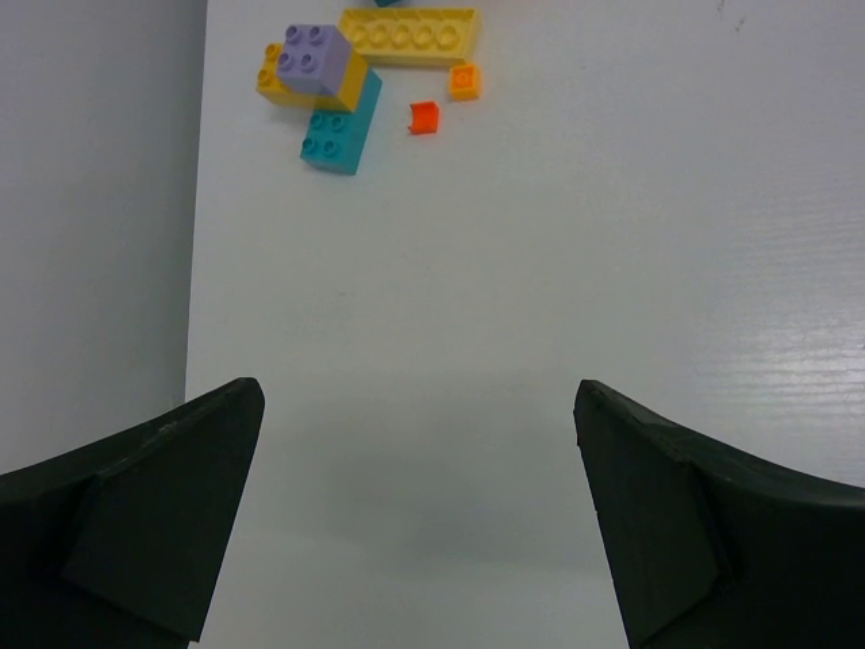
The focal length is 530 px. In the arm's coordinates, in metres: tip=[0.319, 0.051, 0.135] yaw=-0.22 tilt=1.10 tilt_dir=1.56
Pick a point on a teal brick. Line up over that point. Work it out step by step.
Teal brick: pixel (334, 141)
Where the gripper would land: (527, 406)
Error right in the image ≈ -0.107 m
Error up in the image ≈ 0.159 m
Image right, in the arm's axes = (cos(yaw), sin(yaw)) = (cos(-0.22), sin(-0.22)) = (0.976, -0.218)
Image up, in the arm's axes = (-sin(yaw), cos(yaw)) = (0.218, 0.976)
Move = error right · image right + error up · image up = -0.107 · (0.976, -0.218) + 0.159 · (0.218, 0.976) = (-0.070, 0.179) m
New position = tip + move = (0.319, 0.051) + (-0.070, 0.179) = (0.249, 0.230) m
Distance to move = √((-0.070)² + 0.179²) = 0.192 m
Lined up before moving (within 0.02 m)? 0.192 ≥ 0.02, so no
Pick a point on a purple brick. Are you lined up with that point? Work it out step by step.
Purple brick: pixel (314, 60)
Where the gripper would land: (527, 406)
Error right in the image ≈ -0.094 m
Error up in the image ≈ 0.183 m
Image right, in the arm's axes = (cos(yaw), sin(yaw)) = (cos(-0.22), sin(-0.22)) = (0.976, -0.218)
Image up, in the arm's axes = (-sin(yaw), cos(yaw)) = (0.218, 0.976)
Move = error right · image right + error up · image up = -0.094 · (0.976, -0.218) + 0.183 · (0.218, 0.976) = (-0.052, 0.199) m
New position = tip + move = (0.319, 0.051) + (-0.052, 0.199) = (0.267, 0.250) m
Distance to move = √((-0.052)² + 0.199²) = 0.206 m
Lined up (within 0.02 m)? 0.206 ≥ 0.02, so no
